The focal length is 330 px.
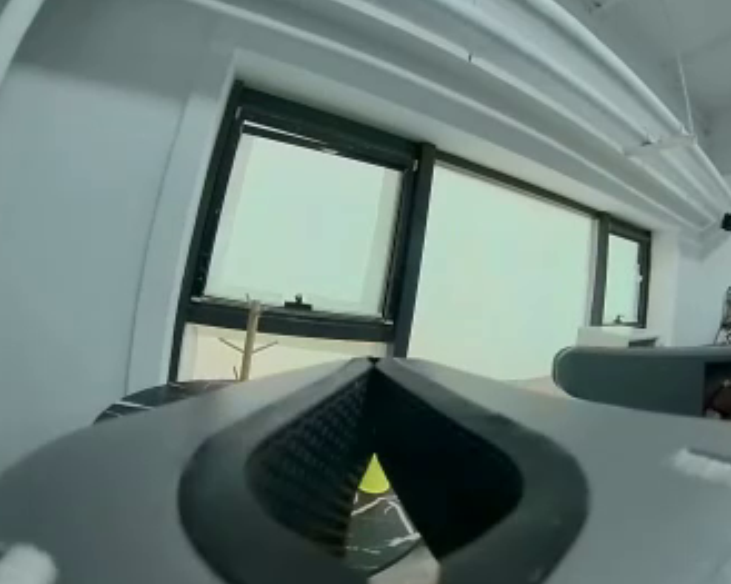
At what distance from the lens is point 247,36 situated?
0.866 meters

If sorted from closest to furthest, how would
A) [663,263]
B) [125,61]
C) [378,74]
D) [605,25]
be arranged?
1. [125,61]
2. [378,74]
3. [605,25]
4. [663,263]

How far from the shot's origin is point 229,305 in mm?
1289

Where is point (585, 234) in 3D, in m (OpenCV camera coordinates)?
(1.660, -0.357, 2.227)

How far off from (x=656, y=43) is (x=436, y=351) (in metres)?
2.924

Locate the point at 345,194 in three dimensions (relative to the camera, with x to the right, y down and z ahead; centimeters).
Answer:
(-9.4, -44.0, 146.9)

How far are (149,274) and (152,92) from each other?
0.561 metres

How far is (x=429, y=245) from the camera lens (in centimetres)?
164.7

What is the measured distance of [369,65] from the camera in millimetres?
1061

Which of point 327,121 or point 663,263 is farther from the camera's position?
point 663,263

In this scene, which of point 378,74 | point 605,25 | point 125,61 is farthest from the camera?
point 605,25

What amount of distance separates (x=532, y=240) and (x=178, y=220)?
1931mm

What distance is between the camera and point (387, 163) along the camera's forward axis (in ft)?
4.753

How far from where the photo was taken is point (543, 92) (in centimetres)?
111.9

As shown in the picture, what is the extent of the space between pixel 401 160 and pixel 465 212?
0.492 meters

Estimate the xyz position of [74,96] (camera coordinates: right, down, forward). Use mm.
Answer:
(-907, -525, 708)

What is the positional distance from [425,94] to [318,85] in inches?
17.45

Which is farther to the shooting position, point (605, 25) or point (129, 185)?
point (605, 25)

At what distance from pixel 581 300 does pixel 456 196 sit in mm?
1391

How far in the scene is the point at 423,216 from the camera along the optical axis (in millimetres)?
1523

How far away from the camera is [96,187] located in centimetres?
79.6

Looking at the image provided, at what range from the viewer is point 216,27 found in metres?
0.819

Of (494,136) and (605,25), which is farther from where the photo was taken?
(605,25)
